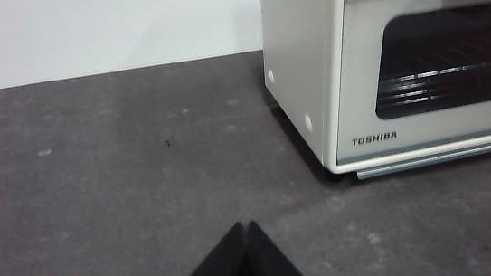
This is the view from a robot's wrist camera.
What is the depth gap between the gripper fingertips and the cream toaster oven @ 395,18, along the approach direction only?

206 mm.

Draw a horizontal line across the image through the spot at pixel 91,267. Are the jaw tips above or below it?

Above.

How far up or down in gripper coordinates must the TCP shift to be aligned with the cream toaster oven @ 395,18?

45 mm up.

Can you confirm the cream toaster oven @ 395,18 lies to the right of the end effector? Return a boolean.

True

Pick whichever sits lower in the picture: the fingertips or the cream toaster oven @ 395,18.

The fingertips.

